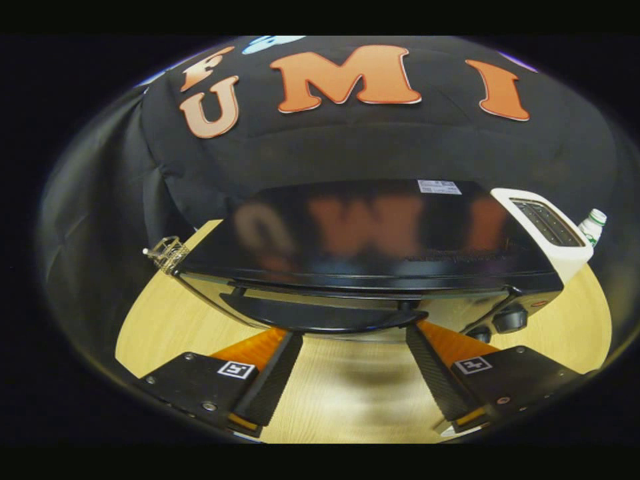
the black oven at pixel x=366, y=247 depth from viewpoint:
183 millimeters.
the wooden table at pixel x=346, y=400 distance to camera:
206 millimeters.
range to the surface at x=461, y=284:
127 millimeters.
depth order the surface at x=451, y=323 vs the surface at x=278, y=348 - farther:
The surface at x=451, y=323.
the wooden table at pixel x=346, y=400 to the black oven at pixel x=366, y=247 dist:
230 millimeters.
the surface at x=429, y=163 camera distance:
431 millimeters.
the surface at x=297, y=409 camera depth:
204 millimeters.
